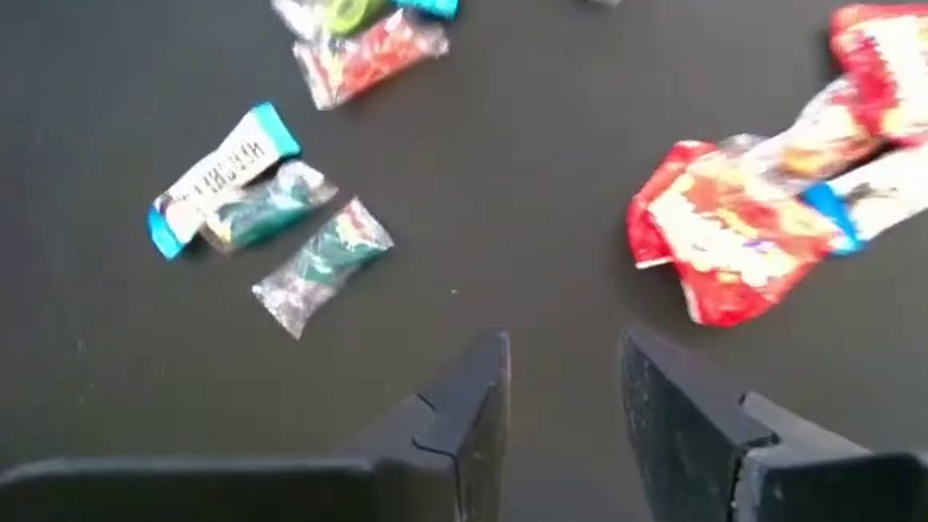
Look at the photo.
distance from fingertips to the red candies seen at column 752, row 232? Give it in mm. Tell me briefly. roughly 149 millimeters
